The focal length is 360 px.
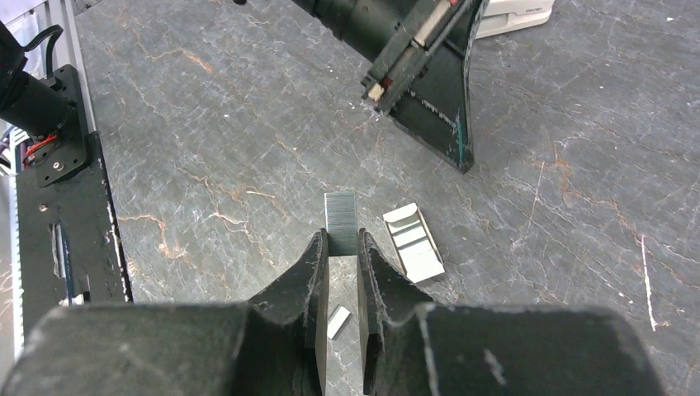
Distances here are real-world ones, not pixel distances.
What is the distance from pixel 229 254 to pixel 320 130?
155 millimetres

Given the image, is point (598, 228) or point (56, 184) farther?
point (56, 184)

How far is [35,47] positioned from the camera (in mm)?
542

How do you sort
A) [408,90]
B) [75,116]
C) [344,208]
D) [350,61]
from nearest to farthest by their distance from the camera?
[344,208] → [408,90] → [350,61] → [75,116]

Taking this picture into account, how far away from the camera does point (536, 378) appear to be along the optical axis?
3.0 centimetres

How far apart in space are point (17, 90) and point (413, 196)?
46.2cm

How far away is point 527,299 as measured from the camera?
0.268m

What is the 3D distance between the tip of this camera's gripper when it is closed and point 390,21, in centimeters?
15.4

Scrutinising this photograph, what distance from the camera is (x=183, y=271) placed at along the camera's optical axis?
0.347 metres

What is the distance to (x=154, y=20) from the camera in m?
0.523

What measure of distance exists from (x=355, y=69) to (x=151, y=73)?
286 mm

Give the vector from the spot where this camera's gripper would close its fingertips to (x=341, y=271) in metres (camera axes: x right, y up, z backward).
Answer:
(-0.004, -0.046, -0.162)

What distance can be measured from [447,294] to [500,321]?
26.7 cm

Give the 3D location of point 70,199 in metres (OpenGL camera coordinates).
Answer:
(-0.327, 0.000, -0.417)

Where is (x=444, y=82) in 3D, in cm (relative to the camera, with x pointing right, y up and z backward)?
(6.5, 7.9, -24.2)

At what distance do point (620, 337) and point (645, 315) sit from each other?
29.1 centimetres

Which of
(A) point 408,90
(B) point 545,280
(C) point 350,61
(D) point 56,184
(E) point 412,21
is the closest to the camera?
(E) point 412,21

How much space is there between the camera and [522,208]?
29.5 centimetres

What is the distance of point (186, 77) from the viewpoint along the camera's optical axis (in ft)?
1.499

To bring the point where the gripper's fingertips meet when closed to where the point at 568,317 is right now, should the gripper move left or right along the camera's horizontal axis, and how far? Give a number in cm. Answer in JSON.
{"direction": "right", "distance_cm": 2.2}

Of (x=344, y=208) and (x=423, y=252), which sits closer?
(x=344, y=208)

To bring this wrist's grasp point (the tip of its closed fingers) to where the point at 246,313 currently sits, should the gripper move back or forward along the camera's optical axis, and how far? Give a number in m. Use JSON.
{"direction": "back", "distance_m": 0.113}

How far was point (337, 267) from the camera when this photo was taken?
313mm

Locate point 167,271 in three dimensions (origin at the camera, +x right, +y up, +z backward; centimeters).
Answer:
(-17.9, -7.2, -35.2)

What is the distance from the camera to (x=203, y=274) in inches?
13.42

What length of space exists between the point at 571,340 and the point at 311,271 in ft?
0.241
